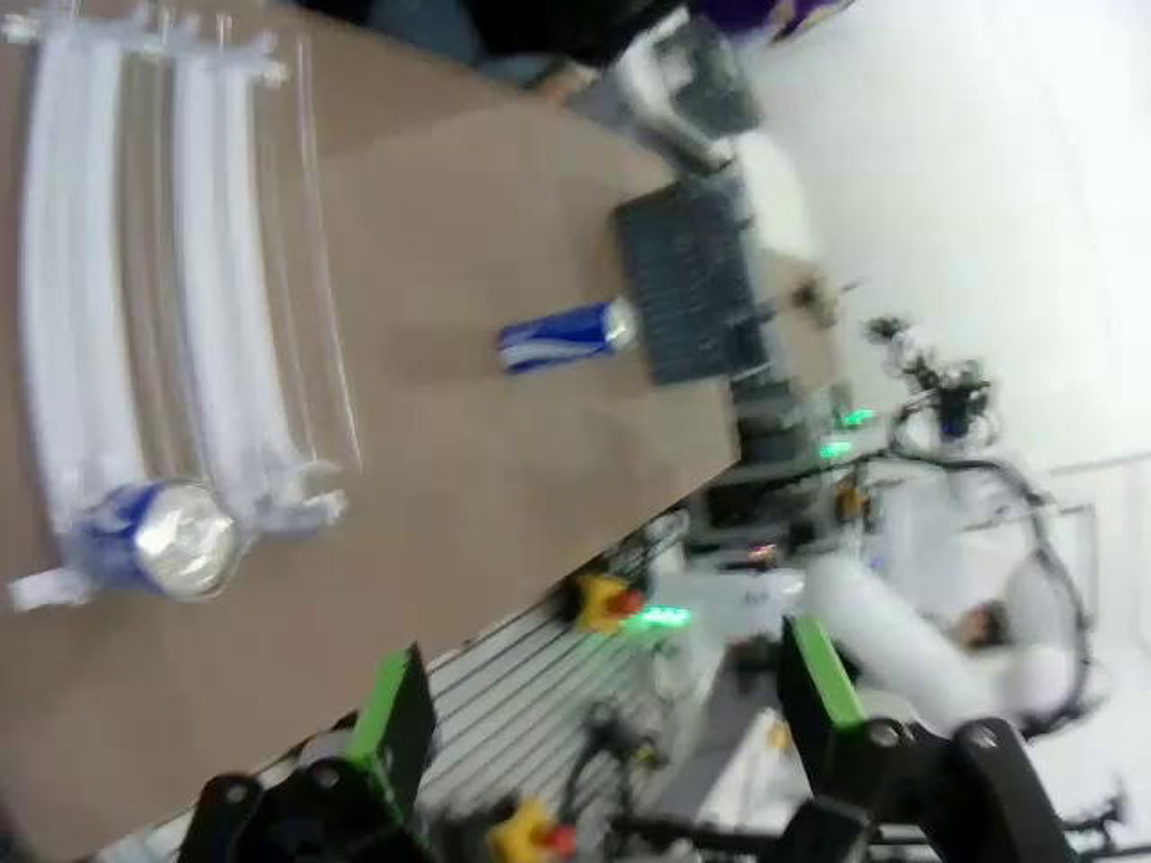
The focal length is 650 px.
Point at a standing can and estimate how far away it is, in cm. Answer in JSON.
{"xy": [567, 333], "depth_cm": 60.3}
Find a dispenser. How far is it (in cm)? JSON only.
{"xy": [89, 268], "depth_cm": 29.9}
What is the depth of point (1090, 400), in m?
3.383
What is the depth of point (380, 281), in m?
0.518
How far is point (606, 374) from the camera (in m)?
0.826
